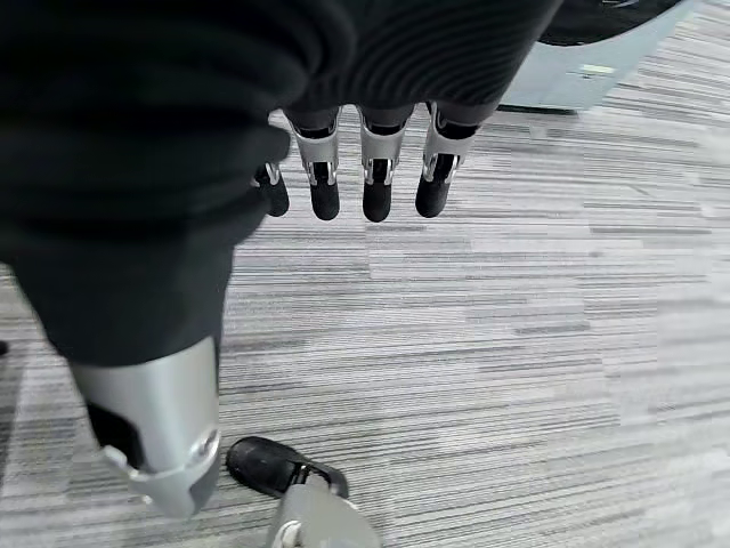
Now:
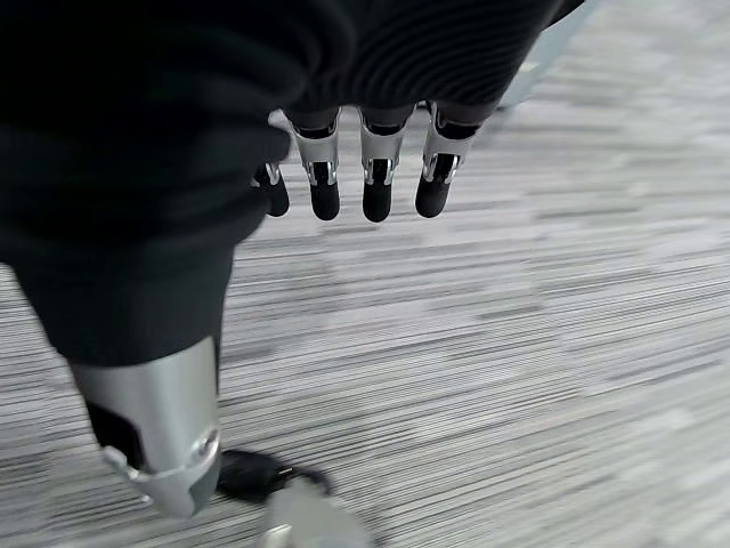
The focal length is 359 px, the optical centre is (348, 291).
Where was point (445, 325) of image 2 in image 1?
[480, 336]
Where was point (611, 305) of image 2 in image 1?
[665, 332]
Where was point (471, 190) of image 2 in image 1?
[526, 196]
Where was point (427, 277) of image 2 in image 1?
[466, 283]
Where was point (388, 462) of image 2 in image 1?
[405, 470]
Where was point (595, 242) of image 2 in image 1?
[655, 263]
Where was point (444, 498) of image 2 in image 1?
[458, 513]
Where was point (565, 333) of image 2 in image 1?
[610, 357]
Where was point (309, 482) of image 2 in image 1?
[324, 480]
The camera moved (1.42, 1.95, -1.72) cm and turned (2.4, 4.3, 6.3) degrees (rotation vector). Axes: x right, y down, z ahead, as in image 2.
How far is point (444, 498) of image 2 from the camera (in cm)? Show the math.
Same point in image 1: (458, 513)
Lens distortion: small
Corrected for the turn = (458, 513) rotated by (-2.4, -4.3, -6.3) degrees = (456, 517)
Shift in y = 517 − 498 = 19 px
Pixels from centre = 517 − 291 = 226 px
Depth = (focal length × move down − pixels from centre × move ahead) ÷ shift = (359 × 1.95 − 226 × (-1.72)) ÷ 19 = (700.05 − (-388.72)) ÷ 19 = 1088.77 ÷ 19 = 57.3 cm
